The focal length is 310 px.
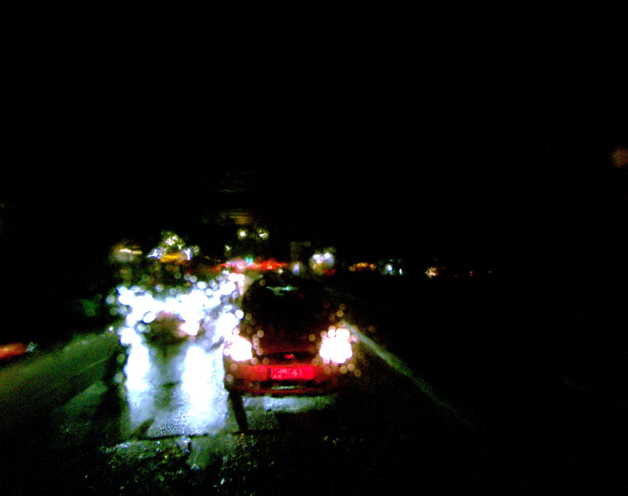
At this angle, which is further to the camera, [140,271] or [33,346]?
[140,271]

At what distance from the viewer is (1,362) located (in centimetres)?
226

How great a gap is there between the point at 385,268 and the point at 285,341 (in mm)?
62855

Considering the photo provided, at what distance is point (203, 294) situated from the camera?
30.0 ft

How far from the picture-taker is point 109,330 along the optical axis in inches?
158

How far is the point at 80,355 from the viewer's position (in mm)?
3185

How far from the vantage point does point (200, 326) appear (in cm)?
828

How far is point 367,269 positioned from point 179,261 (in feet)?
165

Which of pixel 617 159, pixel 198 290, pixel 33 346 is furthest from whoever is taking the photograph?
pixel 198 290

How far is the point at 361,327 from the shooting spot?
797 cm

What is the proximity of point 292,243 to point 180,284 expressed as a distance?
33911mm

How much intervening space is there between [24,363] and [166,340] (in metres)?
5.45

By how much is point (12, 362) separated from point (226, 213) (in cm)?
1592

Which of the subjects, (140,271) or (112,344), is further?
(140,271)

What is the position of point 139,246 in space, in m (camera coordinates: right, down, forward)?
(-14.42, -0.20, 24.32)

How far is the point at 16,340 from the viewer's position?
271cm

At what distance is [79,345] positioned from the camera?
10.8ft

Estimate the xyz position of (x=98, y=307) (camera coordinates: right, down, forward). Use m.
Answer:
(-3.00, 0.82, 3.99)

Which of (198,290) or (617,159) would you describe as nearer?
(617,159)

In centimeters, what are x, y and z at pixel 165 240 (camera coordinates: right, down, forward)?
(-3200, -170, 6391)

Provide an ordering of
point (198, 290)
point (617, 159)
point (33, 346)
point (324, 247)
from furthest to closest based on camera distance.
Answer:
point (324, 247)
point (198, 290)
point (617, 159)
point (33, 346)

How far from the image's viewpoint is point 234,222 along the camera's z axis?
21363 mm

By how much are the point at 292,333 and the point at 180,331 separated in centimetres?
513
